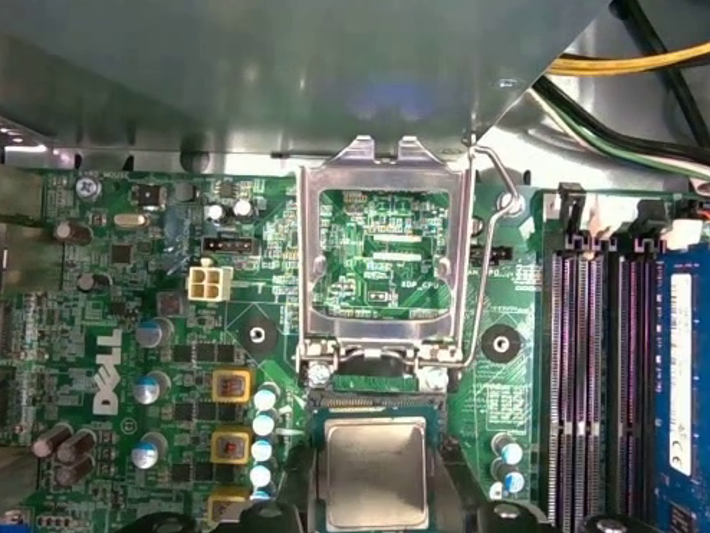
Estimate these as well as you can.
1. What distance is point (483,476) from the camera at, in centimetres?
17.7 cm
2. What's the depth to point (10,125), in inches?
6.3 in
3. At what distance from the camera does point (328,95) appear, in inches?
4.9 in
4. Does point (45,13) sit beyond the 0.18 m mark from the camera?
no
